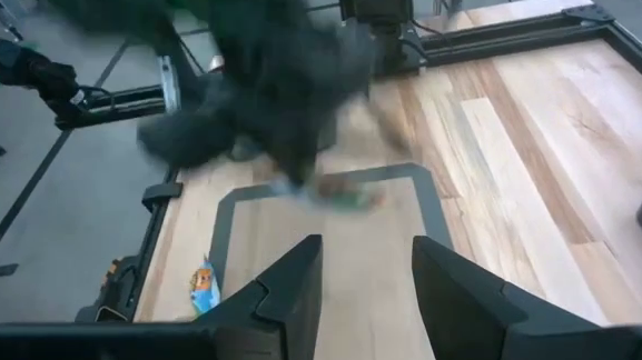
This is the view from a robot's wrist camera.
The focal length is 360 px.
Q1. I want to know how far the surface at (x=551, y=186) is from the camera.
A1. About 17.0 inches

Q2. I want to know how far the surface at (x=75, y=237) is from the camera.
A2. About 68.9 inches

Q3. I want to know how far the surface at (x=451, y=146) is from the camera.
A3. About 19.9 inches

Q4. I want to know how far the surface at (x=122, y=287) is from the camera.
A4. About 17.2 inches

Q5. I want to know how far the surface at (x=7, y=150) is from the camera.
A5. About 93.1 inches

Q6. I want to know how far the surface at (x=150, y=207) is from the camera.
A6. About 21.5 inches

